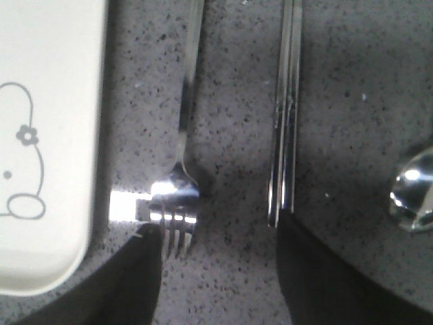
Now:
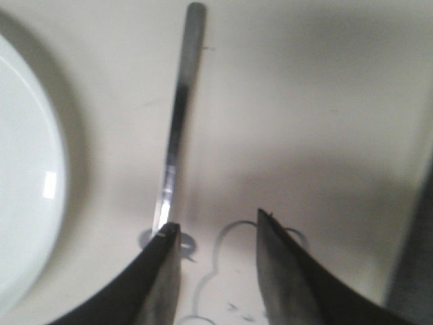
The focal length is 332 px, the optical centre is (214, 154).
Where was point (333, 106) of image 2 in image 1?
out of view
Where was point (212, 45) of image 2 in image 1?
out of view
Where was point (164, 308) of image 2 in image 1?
on the gripper
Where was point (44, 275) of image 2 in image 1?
out of view
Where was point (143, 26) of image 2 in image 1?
out of view
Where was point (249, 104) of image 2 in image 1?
out of view
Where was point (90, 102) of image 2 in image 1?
out of view
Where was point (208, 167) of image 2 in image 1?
out of view
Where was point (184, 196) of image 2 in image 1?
out of view
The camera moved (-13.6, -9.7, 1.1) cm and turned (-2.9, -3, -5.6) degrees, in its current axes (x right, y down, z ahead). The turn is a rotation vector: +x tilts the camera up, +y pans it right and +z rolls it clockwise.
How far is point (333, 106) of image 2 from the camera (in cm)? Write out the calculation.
Match in image 1: out of view, so can't triangulate
Depth by eye ~ 16.6 cm
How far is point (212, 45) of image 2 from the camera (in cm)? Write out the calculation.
Match in image 1: out of view, so can't triangulate
Depth by eye ~ 16.7 cm
